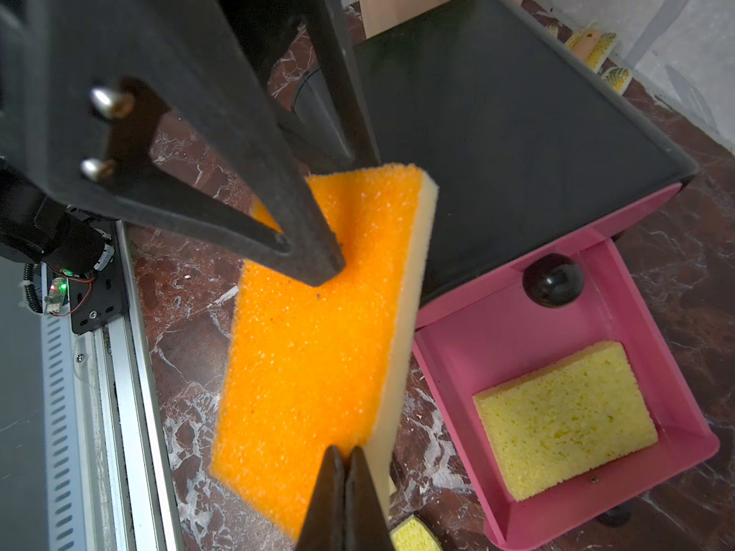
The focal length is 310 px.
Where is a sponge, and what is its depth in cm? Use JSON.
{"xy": [565, 420], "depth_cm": 24.3}
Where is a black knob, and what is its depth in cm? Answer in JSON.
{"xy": [553, 276], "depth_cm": 17.8}
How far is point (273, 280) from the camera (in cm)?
12.1
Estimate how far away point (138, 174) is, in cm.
8.6
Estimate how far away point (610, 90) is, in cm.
19.1
